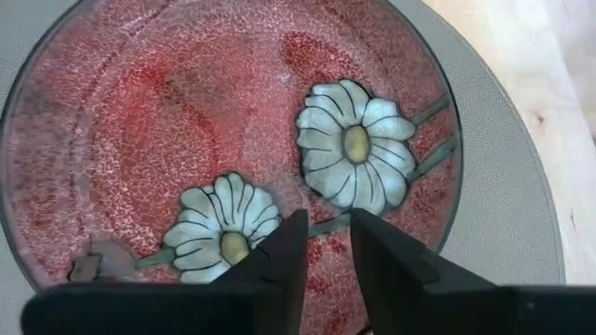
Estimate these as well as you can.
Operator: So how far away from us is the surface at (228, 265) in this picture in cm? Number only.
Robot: 14
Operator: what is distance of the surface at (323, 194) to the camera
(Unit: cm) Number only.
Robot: 15
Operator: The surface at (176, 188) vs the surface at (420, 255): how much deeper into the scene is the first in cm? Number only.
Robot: 8
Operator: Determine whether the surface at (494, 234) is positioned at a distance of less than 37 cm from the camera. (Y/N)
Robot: Y.
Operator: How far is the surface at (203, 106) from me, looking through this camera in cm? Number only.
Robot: 16
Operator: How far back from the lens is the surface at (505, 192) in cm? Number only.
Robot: 17
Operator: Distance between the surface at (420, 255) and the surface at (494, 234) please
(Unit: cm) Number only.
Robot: 12
